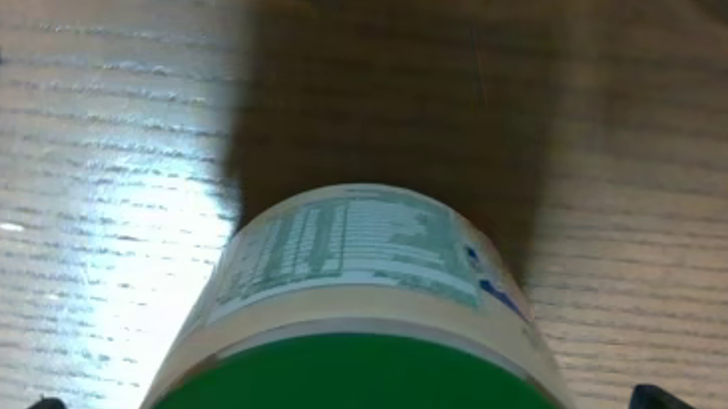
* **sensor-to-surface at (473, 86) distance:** 13 centimeters
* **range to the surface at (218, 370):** 7 centimeters
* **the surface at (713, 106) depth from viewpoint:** 13 centimeters
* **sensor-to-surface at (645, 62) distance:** 12 centimeters
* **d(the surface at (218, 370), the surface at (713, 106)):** 11 centimeters
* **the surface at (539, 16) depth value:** 12 centimeters
